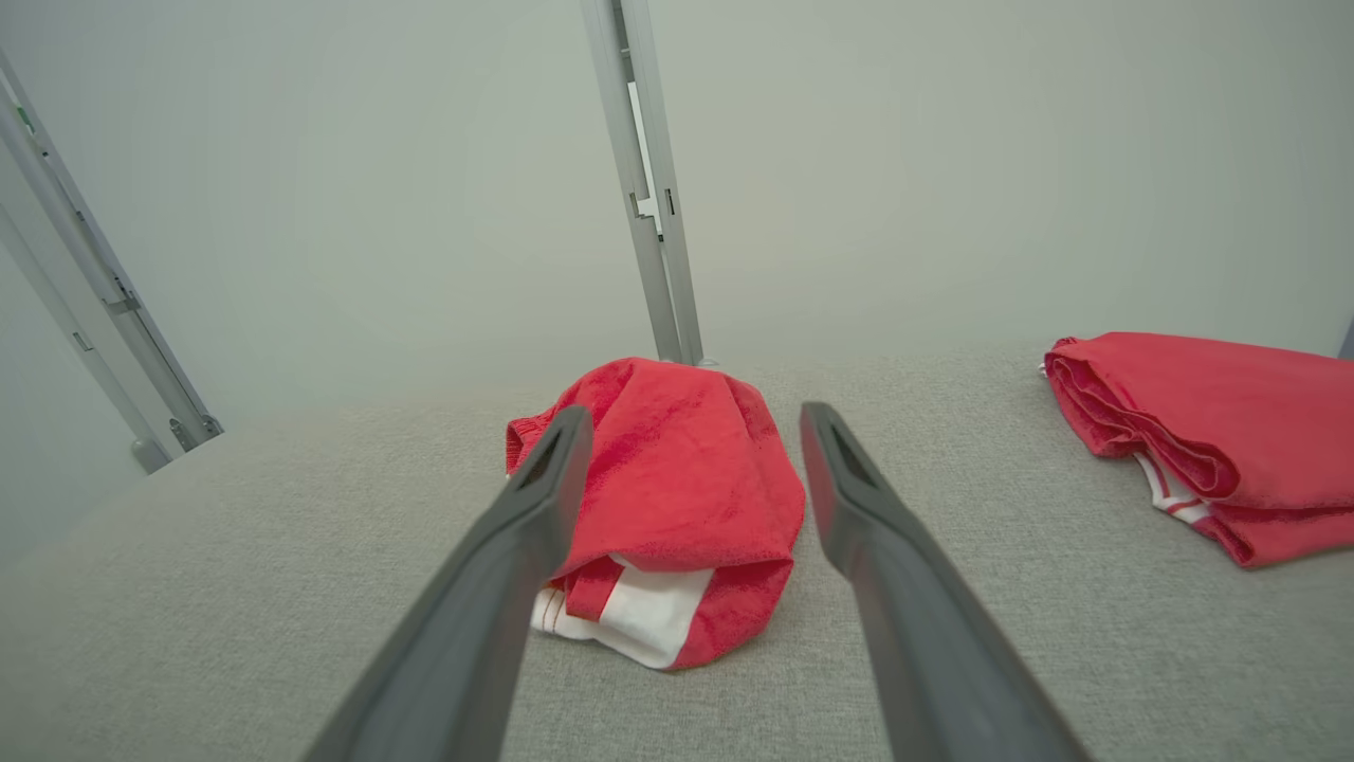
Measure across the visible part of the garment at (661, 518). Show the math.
Real size ≈ 15.3 cm
Edge pixels: (635, 358), (685, 665)
Size in the image = √((685 - 635)² + (665 - 358)²) = 311 px
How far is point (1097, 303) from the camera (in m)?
0.71
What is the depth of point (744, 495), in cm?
23.2
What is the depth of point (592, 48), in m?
0.68
